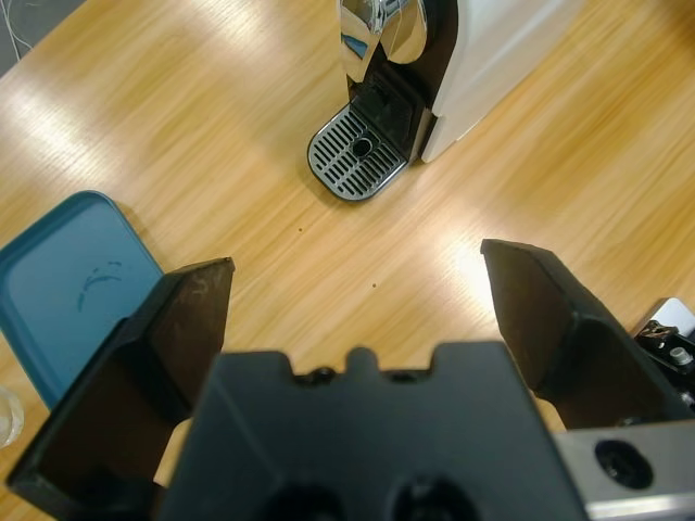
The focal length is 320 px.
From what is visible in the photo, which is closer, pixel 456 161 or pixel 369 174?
pixel 369 174

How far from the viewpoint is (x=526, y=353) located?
9.3cm

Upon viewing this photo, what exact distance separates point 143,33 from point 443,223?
393mm

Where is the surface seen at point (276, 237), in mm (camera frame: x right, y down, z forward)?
(-82, -46, 337)

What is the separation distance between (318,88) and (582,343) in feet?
1.190

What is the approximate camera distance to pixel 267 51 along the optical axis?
1.145ft

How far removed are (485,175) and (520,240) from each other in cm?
7.7

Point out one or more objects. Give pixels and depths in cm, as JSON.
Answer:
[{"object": "blue tray", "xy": [66, 289], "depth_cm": 33.3}, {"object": "drip grille", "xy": [356, 166], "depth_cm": 31.4}]

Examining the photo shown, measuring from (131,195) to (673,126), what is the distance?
23.31 inches

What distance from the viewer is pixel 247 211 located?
0.338 meters

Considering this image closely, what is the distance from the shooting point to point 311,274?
13.16 inches

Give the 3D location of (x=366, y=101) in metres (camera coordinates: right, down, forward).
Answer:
(0.010, -0.159, 0.284)

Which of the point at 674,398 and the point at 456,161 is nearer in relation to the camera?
the point at 674,398

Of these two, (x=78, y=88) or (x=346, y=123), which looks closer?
(x=346, y=123)

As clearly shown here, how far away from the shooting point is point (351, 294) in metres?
0.333

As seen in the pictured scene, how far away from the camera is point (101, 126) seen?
13.56 inches

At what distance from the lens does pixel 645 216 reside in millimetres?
336

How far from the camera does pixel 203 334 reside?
96mm
